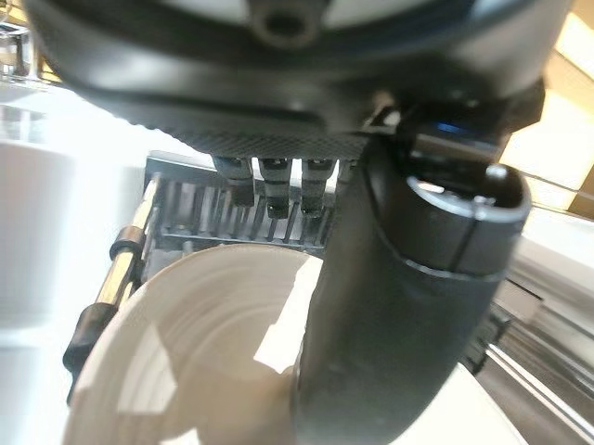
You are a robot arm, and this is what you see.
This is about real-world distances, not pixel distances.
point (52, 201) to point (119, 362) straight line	241 millimetres.
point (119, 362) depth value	90 millimetres.
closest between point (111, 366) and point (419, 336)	Point (419, 336).
